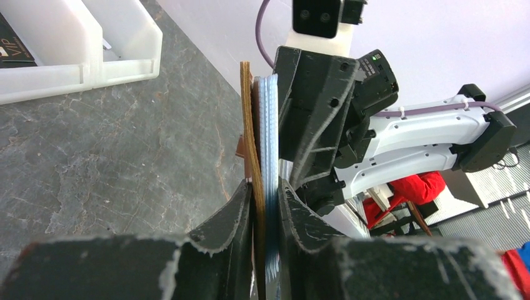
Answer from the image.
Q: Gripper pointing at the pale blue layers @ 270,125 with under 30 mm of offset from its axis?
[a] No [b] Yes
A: [a] No
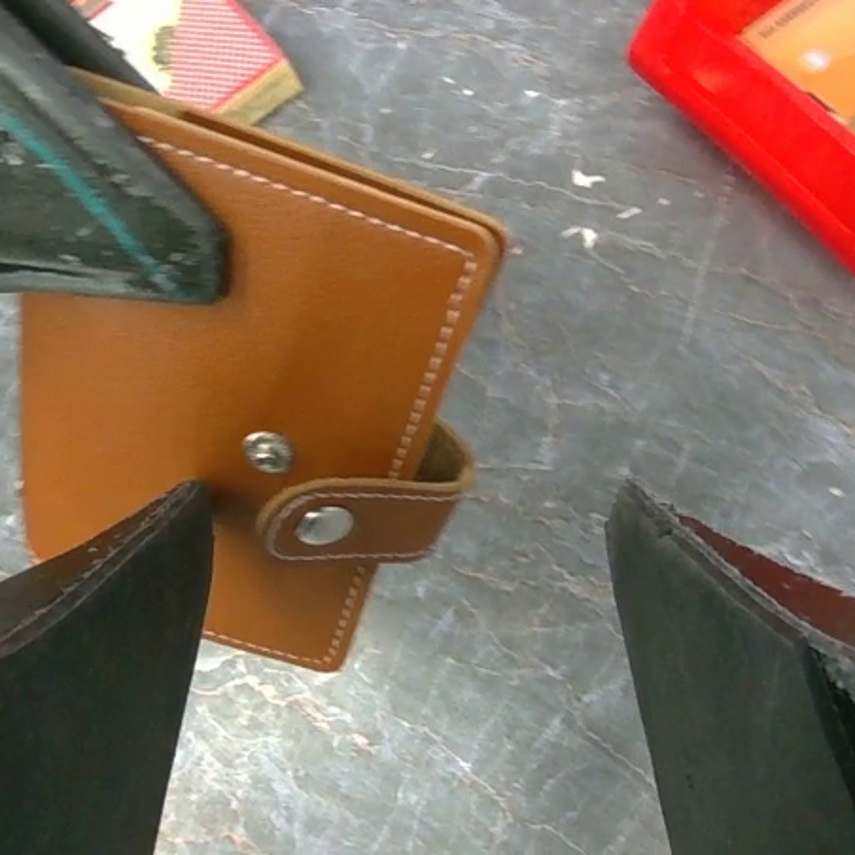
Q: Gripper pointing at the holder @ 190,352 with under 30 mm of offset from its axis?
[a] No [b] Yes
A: [a] No
